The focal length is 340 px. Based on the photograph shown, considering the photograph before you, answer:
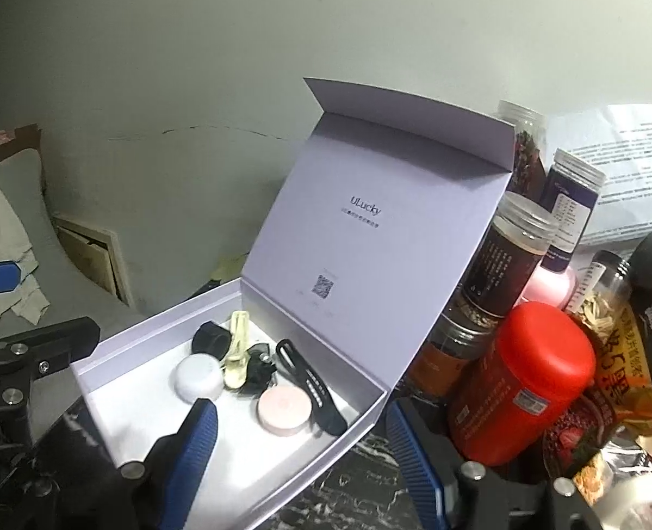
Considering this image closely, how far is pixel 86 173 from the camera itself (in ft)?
2.316

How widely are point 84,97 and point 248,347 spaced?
2.469ft

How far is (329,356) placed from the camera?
0.325m

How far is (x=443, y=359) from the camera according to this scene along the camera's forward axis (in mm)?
315

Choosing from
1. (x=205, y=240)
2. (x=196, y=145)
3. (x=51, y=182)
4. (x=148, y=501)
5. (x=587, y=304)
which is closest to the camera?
(x=148, y=501)

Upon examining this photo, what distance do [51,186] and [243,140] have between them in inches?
32.59

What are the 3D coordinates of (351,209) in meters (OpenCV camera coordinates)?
(0.026, -0.056, 0.333)

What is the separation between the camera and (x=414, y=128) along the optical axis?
0.304m

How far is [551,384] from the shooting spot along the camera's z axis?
0.683 feet

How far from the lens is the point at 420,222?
29.3 cm

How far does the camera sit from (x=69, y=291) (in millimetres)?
724

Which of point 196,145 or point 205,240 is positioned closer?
point 196,145

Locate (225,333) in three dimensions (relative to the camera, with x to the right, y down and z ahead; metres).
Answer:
(-0.108, 0.073, 0.343)

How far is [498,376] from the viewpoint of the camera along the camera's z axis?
25.0 centimetres

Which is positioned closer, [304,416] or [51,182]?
[304,416]

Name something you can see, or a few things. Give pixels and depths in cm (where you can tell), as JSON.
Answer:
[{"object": "pink round case", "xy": [284, 411], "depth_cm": 28.9}, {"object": "white gift box", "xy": [218, 528]}, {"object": "yellow hair clip", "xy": [237, 353], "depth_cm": 33.1}, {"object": "pale blue round case", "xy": [199, 378], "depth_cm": 29.1}, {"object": "long black clip", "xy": [310, 386], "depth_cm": 31.9}, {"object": "printed sheet", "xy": [631, 174]}]

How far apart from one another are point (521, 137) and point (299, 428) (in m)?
0.380

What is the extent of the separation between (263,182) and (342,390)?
1.152 ft
